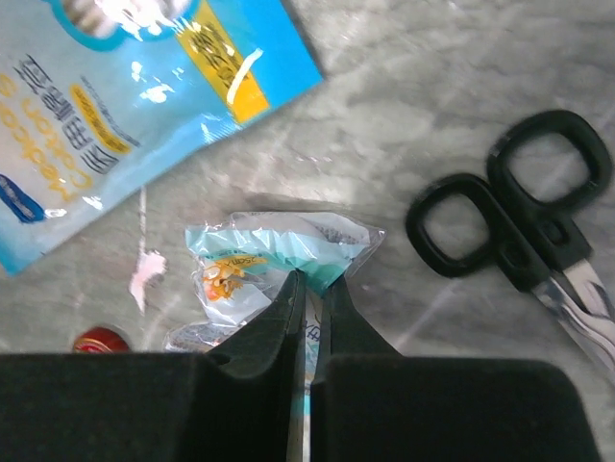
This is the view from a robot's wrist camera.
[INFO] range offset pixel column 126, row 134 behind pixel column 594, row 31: 0.04 metres
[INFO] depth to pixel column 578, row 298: 0.13 metres
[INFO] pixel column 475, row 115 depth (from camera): 0.12 metres
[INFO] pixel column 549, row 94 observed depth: 0.11 metres
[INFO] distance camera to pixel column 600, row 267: 0.13 metres
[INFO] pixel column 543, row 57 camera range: 0.11 metres
